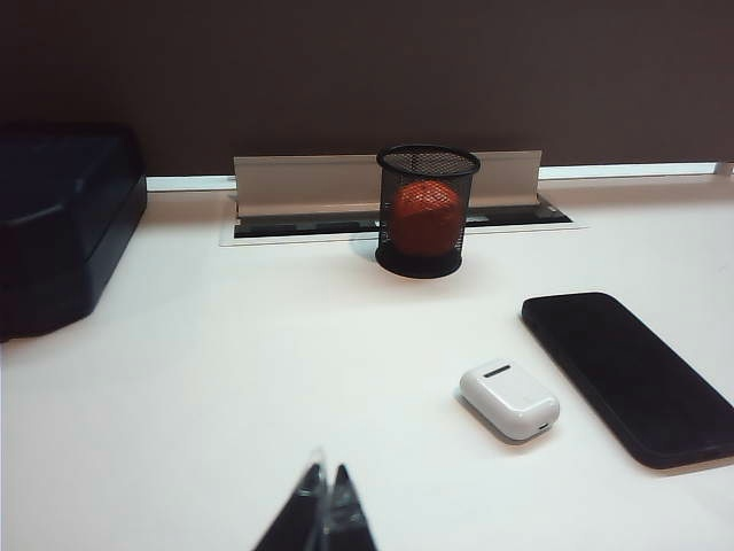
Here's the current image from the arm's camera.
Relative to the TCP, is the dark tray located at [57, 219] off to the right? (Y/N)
N
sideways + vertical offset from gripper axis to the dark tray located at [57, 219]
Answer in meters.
0.209m to the left, 0.059m down
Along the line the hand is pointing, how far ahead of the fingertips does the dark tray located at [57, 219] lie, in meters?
0.262m
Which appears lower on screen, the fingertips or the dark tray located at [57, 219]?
the fingertips
